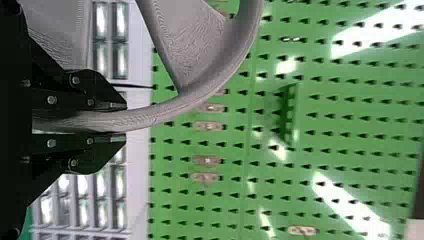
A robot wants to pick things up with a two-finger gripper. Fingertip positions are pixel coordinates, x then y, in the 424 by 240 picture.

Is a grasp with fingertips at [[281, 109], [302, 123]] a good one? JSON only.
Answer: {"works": true}

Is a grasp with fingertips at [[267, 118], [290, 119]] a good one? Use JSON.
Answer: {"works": false, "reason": "finger_hits_object"}

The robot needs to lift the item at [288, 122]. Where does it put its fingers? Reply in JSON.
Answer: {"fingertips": [[280, 104], [304, 121]]}

